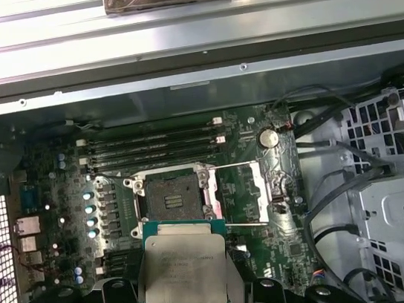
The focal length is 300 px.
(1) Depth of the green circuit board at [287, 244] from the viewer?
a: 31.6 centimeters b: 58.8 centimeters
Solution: a: 31.6 centimeters
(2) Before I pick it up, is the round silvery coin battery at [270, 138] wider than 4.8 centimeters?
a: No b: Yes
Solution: a: No
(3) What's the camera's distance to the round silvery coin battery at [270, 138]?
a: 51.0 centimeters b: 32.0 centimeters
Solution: b: 32.0 centimeters
